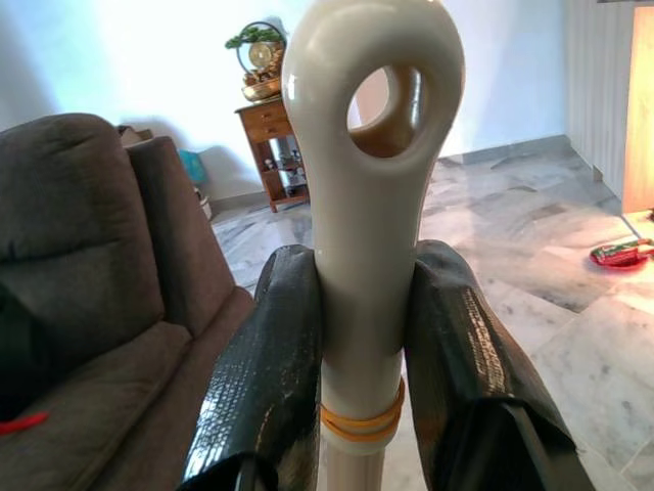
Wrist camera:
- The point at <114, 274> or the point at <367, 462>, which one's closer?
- The point at <367, 462>
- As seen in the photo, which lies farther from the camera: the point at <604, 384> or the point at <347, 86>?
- The point at <604, 384>
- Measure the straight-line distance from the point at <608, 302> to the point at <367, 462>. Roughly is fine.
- 1.36 m
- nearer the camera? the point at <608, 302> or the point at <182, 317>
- The point at <182, 317>
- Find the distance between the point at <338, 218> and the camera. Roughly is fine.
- 0.07 m
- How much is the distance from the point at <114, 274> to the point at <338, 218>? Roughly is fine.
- 0.78 m
